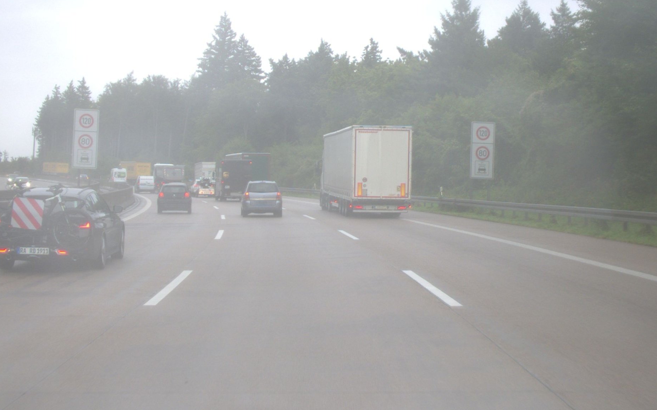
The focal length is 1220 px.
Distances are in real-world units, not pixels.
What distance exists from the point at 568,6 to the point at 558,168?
8111 mm

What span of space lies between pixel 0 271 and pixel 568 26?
46.9 m

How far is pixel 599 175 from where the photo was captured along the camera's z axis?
6028 centimetres

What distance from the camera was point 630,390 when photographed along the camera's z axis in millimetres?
9085

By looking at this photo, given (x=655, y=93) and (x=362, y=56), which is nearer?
(x=655, y=93)

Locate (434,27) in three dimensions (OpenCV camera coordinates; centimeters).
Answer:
(542, -899, 6193)

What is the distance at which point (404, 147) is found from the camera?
5088 cm

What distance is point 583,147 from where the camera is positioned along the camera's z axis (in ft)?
170

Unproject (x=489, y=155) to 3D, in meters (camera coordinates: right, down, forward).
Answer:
(8.21, -2.50, 62.09)

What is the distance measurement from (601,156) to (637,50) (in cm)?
718

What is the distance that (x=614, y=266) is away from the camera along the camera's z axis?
22.6 metres

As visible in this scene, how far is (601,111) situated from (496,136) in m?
10.1

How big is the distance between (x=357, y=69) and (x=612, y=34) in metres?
10.7

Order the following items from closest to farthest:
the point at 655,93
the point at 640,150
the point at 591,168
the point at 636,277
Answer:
the point at 636,277, the point at 655,93, the point at 640,150, the point at 591,168

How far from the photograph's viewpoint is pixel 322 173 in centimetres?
5105

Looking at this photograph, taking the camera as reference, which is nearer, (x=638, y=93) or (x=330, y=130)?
(x=638, y=93)

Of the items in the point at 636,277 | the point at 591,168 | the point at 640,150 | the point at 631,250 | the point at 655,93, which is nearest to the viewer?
the point at 636,277

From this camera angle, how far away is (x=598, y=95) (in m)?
54.8

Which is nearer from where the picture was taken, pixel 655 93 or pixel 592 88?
pixel 655 93

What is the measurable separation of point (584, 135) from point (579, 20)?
5.48m

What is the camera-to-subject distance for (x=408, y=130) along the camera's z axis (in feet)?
167

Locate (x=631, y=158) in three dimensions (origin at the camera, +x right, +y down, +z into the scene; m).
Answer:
(12.20, -1.84, 48.94)

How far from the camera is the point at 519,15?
61.4 m
